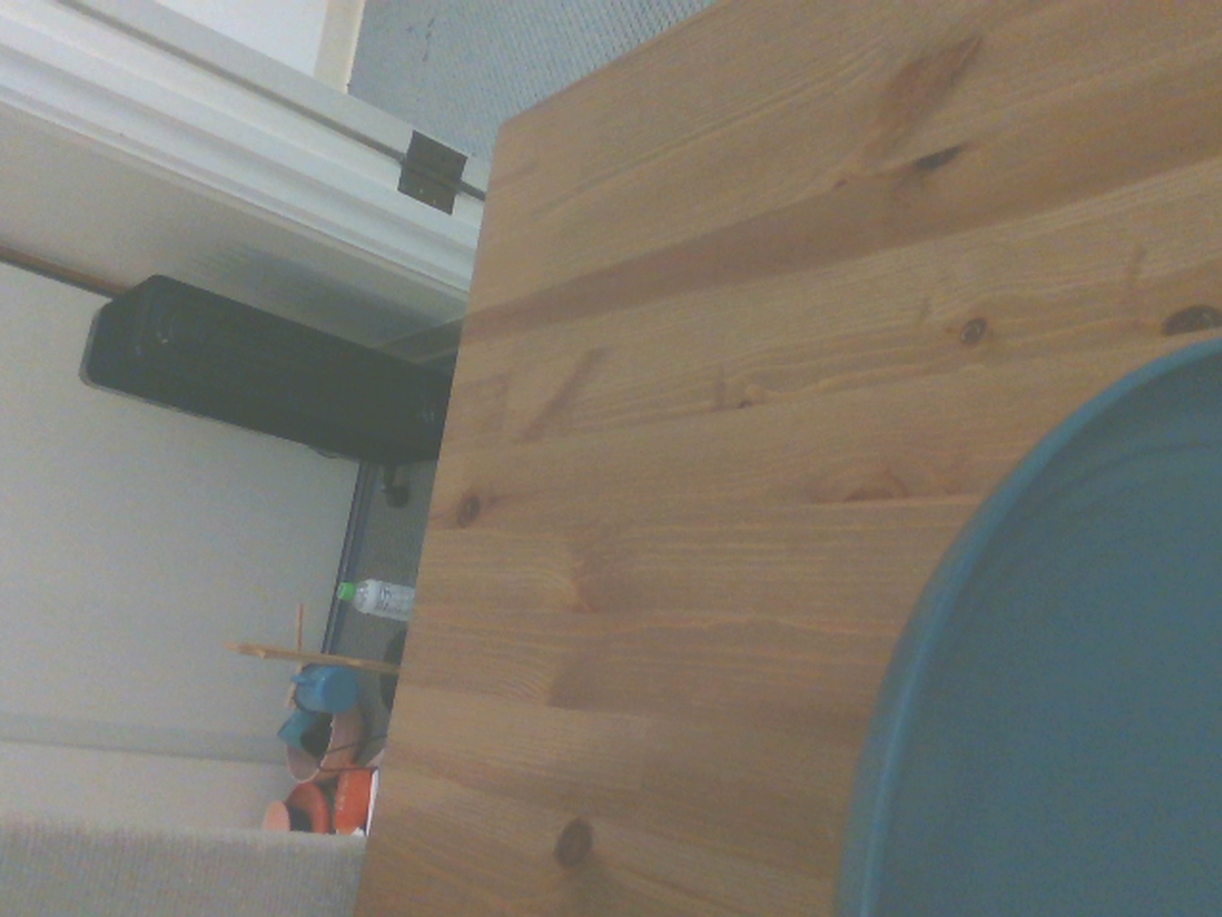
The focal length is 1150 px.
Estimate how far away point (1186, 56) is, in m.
0.39
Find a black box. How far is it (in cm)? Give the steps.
Position in the image: (268, 371)
Opposite edges: (252, 428), (284, 320)
Size in pixels = √((284 − 252)² + (428 − 320)²) = 113 px
Physical size ≈ 20.2 cm
Depth = focal length × physical size ÷ size in pixels = 1150 × 20.2 ÷ 113 = 205.6 cm
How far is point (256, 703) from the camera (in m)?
2.29
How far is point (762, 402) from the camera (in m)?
0.50
